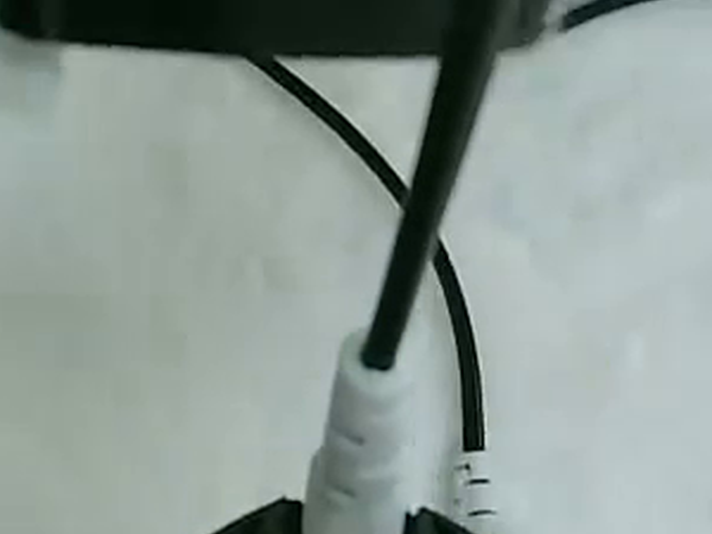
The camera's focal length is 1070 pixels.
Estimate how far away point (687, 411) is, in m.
0.237
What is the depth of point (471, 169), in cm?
24.8
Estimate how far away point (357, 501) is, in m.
0.119
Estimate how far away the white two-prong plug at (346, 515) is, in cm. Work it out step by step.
True size ≈ 1.2 cm
Opposite edges: (305, 510), (403, 524)
Apparent size = √((403 - 305)² + (524 - 510)²) = 99 px
Depth = focal length · true size / apparent size = 1070 · 1.2 / 99 = 13.0 cm
